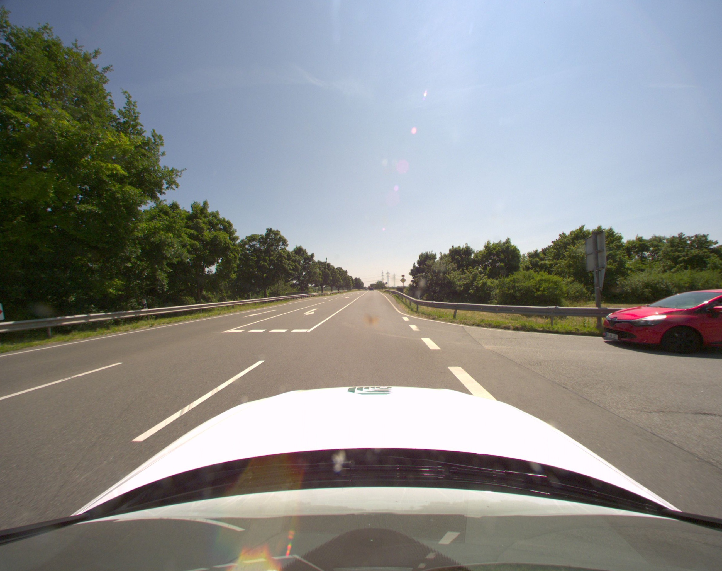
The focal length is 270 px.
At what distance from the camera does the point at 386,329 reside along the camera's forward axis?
10039mm

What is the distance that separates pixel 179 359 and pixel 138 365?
710 mm

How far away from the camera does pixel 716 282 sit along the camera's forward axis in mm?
28916

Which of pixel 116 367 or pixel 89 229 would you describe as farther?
pixel 89 229

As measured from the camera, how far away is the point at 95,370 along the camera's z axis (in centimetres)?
531

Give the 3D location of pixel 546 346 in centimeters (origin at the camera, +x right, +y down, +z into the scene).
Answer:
(462, 157, 691)

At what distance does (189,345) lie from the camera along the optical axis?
24.6ft

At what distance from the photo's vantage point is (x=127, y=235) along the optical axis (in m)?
11.6

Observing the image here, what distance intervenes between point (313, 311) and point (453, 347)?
41.7ft

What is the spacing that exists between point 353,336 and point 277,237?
29.4 meters

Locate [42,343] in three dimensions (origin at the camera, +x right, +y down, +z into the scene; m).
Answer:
(-9.94, 1.80, 8.29)

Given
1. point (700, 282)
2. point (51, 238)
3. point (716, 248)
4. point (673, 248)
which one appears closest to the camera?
point (51, 238)

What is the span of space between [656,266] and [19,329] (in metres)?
60.1

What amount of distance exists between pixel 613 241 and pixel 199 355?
51.1 meters

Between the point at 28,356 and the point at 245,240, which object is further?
the point at 245,240

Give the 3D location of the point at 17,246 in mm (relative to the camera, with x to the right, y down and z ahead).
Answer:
(-13214, -1419, 10253)

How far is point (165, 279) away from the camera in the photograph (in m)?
15.3

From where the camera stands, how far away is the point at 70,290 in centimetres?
1159

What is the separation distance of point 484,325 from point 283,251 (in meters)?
28.8

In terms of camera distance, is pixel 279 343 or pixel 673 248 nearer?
pixel 279 343

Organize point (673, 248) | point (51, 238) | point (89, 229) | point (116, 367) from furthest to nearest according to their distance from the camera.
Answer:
1. point (673, 248)
2. point (51, 238)
3. point (89, 229)
4. point (116, 367)

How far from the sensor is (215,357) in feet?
20.1

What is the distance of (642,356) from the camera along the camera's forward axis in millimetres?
5696
